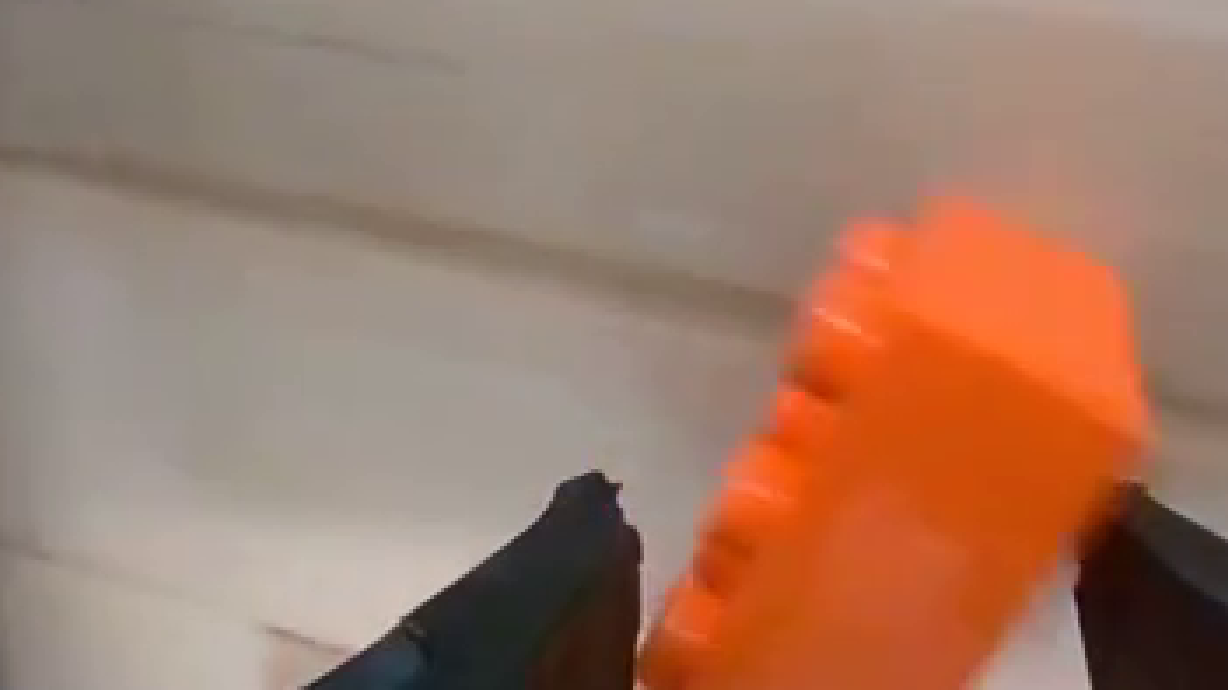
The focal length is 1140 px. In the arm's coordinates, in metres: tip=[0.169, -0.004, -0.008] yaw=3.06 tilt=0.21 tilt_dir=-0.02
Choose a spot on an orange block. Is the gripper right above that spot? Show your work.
Orange block: pixel (932, 467)
Where the gripper would land: (863, 531)
Error right in the picture ≈ 0.007 m
Error up in the picture ≈ 0.018 m
Picture right, in the arm's axes = (cos(yaw), sin(yaw)) = (cos(3.06), sin(3.06)) = (-0.997, 0.082)
Picture up, in the arm's axes = (-sin(yaw), cos(yaw)) = (-0.082, -0.997)
Move = error right × picture right + error up × picture up = 0.007 × (-0.997, 0.082) + 0.018 × (-0.082, -0.997) = (-0.008, -0.017) m
Goal = tip + move = (0.169, -0.004) + (-0.008, -0.017) = (0.161, -0.021) m
Length of the move = √((-0.008)² + (-0.017)²) = 0.019 m
Lined up (within 0.02 m)? 0.019 < 0.02, so yes
